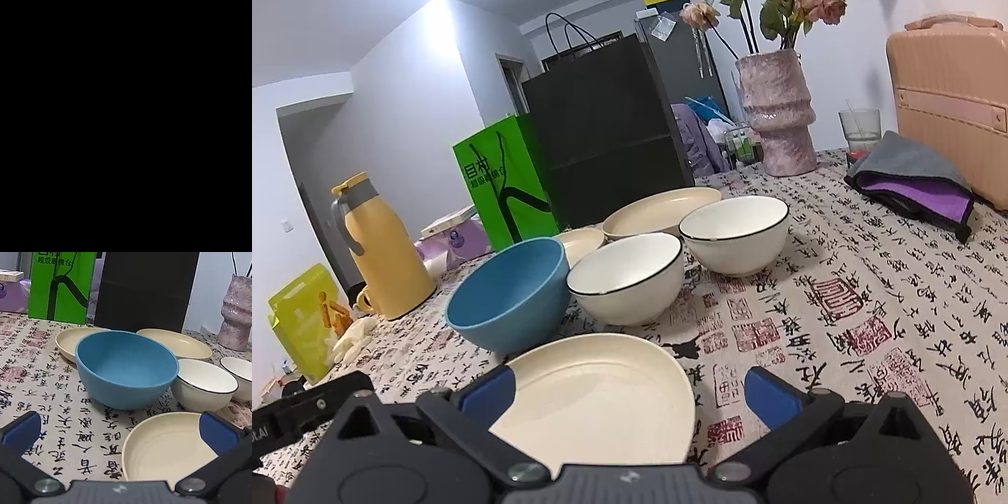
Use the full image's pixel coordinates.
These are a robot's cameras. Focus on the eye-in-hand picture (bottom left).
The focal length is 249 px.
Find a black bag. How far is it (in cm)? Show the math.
Location: (148, 273)
Edges: (102, 268), (192, 287)
Span in pixels = √((192 − 102)² + (287 − 268)²) = 92 px
Real span ≈ 25.7 cm
Distance from the camera = focal length × real span / span in pixels = 249 × 25.7 / 92 = 69.6 cm
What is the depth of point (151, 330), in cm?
68.4
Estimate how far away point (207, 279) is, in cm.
181.6
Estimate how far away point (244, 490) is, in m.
0.050
